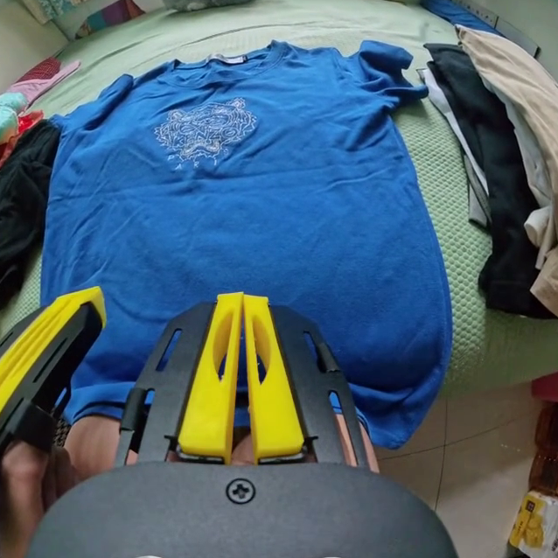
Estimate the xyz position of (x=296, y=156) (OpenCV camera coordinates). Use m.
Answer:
(0.019, -0.124, 0.231)

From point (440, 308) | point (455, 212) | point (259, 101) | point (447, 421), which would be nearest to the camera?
point (440, 308)

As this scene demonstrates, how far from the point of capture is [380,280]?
7.33 inches

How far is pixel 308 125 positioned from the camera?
24.3 cm

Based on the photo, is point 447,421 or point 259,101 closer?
point 259,101

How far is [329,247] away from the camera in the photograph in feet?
0.645

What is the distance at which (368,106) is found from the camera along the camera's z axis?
237 millimetres

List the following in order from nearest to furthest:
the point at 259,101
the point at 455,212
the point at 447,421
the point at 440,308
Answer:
the point at 440,308 < the point at 455,212 < the point at 259,101 < the point at 447,421

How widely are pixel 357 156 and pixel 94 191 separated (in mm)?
289

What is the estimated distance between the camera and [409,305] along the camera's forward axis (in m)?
0.180

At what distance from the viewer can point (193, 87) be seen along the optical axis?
0.278m

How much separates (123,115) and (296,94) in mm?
240

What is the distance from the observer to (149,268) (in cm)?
20.1

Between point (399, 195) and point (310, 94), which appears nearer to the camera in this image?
point (399, 195)

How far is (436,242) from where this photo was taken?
0.189 m

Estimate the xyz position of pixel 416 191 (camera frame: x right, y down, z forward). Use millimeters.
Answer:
(130, -84, 205)

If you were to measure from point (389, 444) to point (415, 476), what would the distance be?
21.51 inches

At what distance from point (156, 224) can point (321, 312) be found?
0.170m

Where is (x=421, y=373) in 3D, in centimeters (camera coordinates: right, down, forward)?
(12.3, 7.6, 17.9)

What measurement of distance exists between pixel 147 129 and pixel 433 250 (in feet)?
1.111

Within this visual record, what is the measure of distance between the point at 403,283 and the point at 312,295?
75 millimetres

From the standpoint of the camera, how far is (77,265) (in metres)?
0.204
